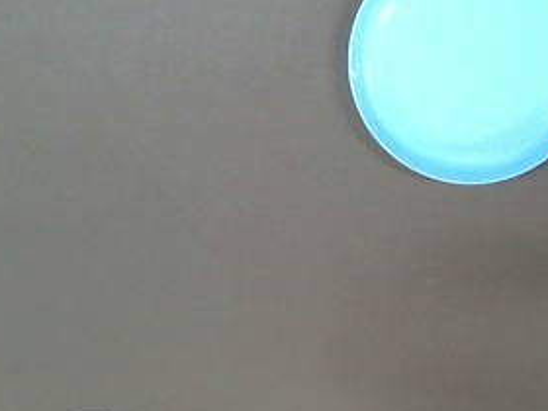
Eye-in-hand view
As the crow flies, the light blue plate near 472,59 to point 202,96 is 213 mm.
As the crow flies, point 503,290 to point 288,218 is 184 mm.
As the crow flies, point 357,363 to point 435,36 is 275 mm.
